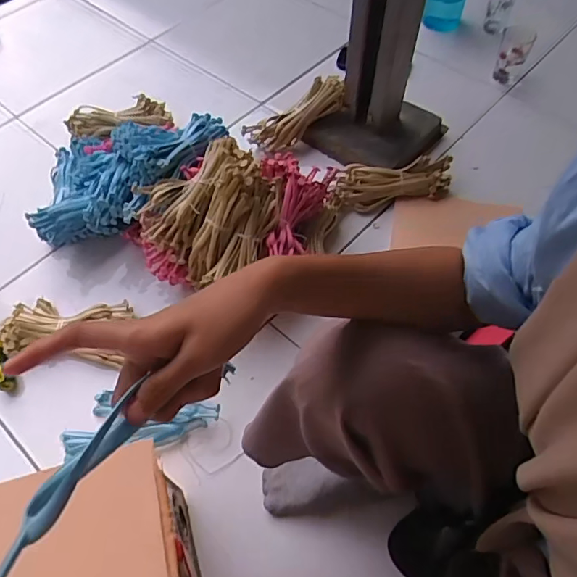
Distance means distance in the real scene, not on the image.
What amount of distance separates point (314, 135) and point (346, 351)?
28.78 inches

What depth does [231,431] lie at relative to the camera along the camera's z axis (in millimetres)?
731

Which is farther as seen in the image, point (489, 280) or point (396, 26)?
point (396, 26)

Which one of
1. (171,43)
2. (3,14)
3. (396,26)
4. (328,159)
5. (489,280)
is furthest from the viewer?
(171,43)

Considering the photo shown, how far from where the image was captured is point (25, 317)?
31.72 inches

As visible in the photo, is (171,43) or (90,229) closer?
(90,229)

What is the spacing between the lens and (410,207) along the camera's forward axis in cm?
92.1

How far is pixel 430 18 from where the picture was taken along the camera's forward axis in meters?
1.177

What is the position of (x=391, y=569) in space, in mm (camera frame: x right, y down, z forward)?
(133, 365, 655)

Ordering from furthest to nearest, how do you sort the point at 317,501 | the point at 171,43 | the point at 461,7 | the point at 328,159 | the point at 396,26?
1. the point at 171,43
2. the point at 461,7
3. the point at 328,159
4. the point at 396,26
5. the point at 317,501

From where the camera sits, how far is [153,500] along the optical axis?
1.650ft

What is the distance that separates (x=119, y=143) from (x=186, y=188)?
0.175m

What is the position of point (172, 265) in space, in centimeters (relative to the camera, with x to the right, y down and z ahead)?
(-17.8, -3.5, 77.6)

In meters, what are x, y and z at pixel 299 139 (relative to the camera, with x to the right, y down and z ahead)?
(0.021, -0.298, 1.009)

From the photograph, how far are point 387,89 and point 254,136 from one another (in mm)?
268

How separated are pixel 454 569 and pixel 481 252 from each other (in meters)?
0.333

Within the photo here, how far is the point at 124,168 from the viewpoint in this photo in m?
0.831

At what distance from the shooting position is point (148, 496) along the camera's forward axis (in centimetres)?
50.2

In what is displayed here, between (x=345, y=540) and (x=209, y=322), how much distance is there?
524 millimetres

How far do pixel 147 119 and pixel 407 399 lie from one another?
33.66 inches

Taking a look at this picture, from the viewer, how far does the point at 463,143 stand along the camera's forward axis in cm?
101.9

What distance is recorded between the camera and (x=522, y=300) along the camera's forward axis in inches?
13.71

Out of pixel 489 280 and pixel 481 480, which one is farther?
pixel 481 480
